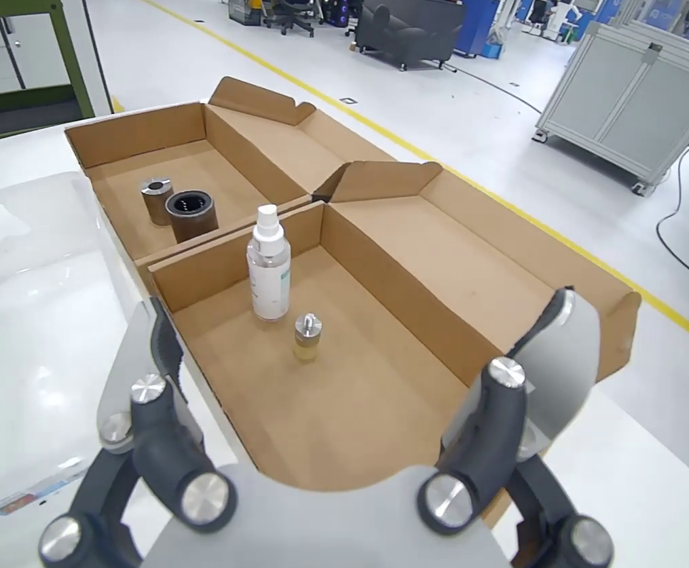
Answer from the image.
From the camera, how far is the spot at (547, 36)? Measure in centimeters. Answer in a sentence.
The camera is separated from the spot at (547, 36) by 523.0 cm.
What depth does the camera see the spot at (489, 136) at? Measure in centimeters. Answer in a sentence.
The distance from the camera to the spot at (489, 136) is 225.3 cm.
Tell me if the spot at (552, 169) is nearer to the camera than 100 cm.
nope
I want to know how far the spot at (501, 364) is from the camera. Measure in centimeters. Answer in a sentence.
The spot at (501, 364) has a depth from the camera of 8.4 cm.
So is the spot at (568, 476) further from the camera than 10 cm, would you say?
yep
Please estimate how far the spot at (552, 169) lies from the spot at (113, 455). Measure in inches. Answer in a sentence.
The Euclidean distance from the spot at (552, 169) to the spot at (113, 455) measures 101.4 in.
